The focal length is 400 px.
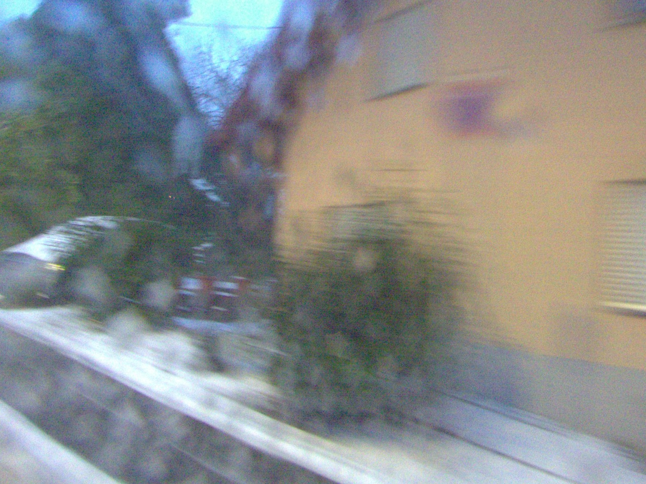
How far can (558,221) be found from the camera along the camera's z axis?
14.3 ft

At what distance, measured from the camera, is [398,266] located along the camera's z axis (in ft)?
9.67

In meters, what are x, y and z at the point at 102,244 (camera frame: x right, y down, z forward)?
(-3.17, 0.04, 5.61)

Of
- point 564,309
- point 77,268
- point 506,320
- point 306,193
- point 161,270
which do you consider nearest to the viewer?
point 564,309

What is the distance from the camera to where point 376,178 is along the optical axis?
5945 millimetres

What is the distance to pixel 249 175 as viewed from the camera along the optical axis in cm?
1488

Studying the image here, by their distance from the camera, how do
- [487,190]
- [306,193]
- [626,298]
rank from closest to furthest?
[626,298]
[487,190]
[306,193]

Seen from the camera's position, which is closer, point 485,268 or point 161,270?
point 485,268

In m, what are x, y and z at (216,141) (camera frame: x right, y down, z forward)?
(-1.87, -1.69, 6.95)

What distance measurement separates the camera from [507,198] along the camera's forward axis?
4726 millimetres

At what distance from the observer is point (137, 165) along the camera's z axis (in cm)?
1090

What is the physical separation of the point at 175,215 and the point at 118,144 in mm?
2486

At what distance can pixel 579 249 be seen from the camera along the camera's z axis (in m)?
4.22

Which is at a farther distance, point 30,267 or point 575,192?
point 30,267

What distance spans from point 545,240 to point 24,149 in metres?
10.2

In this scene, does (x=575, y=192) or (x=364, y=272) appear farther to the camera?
(x=575, y=192)

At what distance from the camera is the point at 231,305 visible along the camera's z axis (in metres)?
8.99

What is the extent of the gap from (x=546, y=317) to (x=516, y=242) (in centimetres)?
85

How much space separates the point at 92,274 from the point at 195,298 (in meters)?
3.18

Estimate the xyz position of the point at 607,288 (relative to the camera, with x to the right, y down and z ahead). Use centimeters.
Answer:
(280, 45, 402)

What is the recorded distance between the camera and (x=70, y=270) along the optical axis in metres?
5.31

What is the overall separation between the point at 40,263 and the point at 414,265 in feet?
19.6

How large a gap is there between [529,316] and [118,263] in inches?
212
